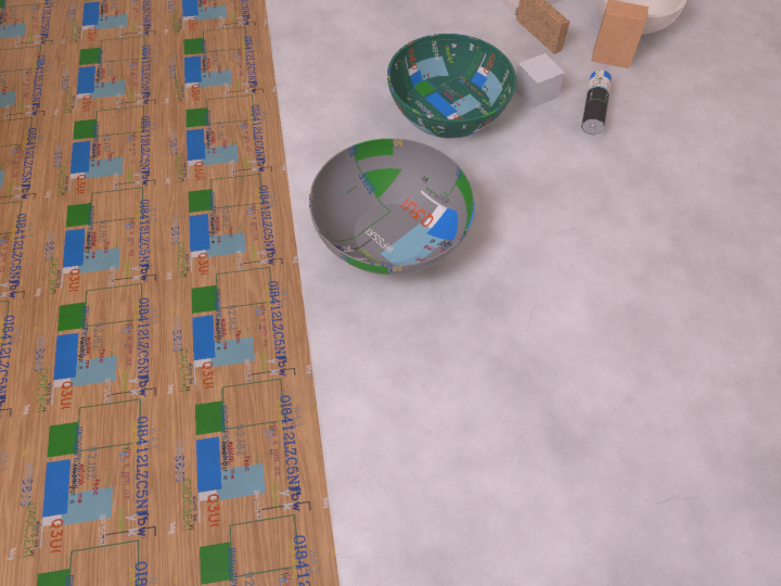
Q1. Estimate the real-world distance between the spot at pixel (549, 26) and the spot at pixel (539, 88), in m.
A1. 0.093 metres

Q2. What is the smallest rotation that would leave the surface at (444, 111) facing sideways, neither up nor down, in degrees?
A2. 90 deg

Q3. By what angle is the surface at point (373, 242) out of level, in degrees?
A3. 0 deg

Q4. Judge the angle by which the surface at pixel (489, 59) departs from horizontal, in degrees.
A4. 71 deg

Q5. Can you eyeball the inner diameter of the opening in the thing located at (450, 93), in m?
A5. 0.116 metres

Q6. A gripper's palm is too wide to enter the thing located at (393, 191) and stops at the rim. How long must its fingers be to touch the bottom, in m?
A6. 0.045 metres

